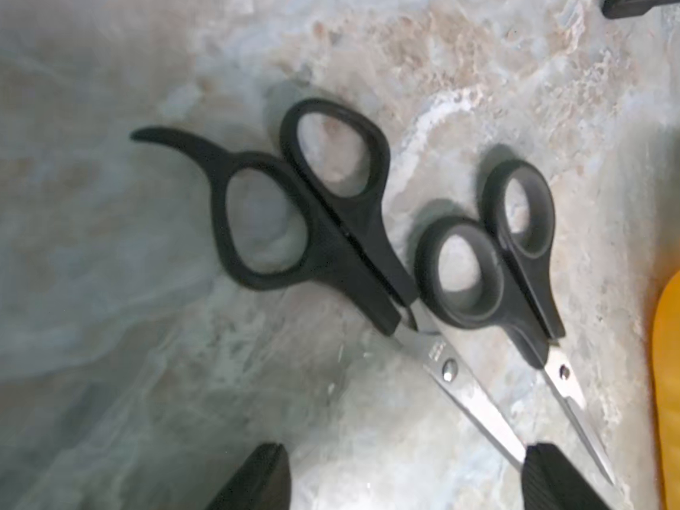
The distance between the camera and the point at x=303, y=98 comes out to 0.11m.
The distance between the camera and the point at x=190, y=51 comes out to 0.10m.
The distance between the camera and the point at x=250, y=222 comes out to 0.10m.
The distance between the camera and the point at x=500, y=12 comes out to 0.14m.
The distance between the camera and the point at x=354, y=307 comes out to 0.11m.
